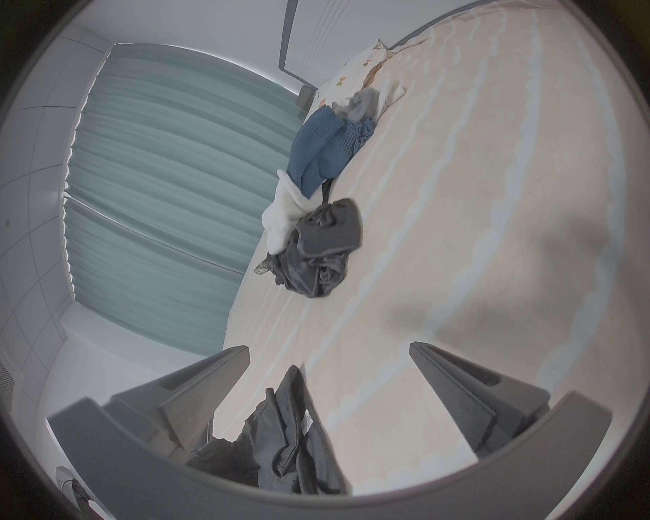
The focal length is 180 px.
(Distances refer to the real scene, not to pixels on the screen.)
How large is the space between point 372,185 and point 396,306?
0.565ft

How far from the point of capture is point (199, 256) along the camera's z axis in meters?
1.487

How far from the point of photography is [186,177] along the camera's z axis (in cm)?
115.0

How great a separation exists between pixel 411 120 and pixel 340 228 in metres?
0.195

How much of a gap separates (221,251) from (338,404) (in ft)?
5.720

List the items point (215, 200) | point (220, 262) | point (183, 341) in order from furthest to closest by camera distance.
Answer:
point (183, 341)
point (220, 262)
point (215, 200)

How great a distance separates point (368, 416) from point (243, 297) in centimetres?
100.4

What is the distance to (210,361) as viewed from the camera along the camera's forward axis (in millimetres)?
64

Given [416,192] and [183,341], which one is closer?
[416,192]

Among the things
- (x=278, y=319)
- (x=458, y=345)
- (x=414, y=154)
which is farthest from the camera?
(x=278, y=319)

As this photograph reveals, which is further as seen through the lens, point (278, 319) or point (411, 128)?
point (278, 319)

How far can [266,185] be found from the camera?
1.411 meters

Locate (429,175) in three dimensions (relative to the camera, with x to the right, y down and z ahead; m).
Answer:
(0.104, -0.084, 0.149)

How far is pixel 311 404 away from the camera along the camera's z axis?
172 mm

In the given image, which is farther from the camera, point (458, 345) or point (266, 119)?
point (266, 119)

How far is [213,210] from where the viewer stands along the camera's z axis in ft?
4.457

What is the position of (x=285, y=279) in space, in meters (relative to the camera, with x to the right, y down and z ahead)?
(-0.072, 0.035, 0.320)

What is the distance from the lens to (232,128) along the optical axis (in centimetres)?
110.5

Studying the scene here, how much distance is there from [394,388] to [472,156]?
199 mm

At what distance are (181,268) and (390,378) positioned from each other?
2.010 meters

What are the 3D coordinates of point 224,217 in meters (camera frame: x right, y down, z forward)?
(-0.899, -0.387, 1.417)

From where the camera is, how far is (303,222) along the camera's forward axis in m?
0.269

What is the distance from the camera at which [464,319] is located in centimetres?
8.8
